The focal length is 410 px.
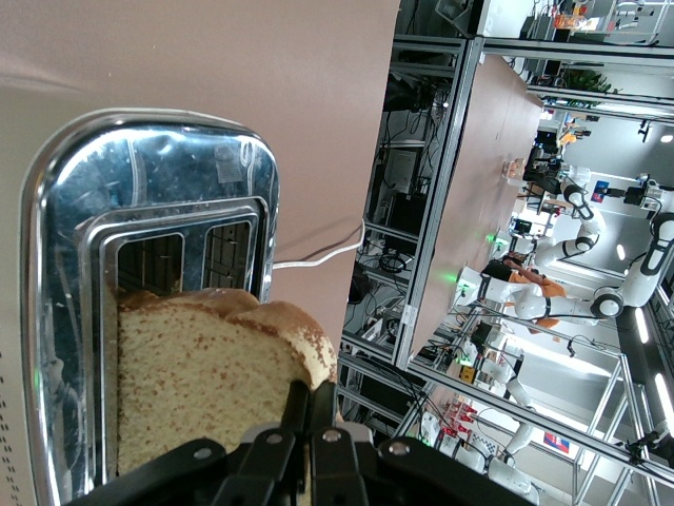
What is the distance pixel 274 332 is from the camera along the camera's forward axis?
0.15 metres

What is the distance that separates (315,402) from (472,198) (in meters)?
1.76

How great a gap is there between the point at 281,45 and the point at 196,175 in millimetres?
358

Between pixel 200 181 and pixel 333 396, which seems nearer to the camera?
pixel 333 396

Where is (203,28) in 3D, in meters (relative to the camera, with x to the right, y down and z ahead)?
(-0.132, -0.219, 0.393)

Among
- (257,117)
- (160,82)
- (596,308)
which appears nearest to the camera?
(160,82)

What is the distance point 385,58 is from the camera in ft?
2.39

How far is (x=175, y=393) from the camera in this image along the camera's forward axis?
0.601ft

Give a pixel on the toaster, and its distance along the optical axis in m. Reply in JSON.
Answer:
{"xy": [159, 210], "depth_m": 0.192}

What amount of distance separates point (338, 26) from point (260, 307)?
1.778 ft

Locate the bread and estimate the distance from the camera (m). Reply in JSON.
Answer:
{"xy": [199, 390], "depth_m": 0.176}

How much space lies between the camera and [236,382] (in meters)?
0.17

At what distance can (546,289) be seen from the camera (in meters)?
2.09

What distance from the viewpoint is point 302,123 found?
1.888ft

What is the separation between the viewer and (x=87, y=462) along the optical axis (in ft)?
0.66

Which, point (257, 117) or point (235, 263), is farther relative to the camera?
point (257, 117)

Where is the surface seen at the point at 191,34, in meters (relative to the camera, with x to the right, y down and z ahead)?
(-0.140, -0.208, 0.382)

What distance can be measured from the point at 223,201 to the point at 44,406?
12.6 cm

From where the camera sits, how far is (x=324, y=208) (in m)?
0.70
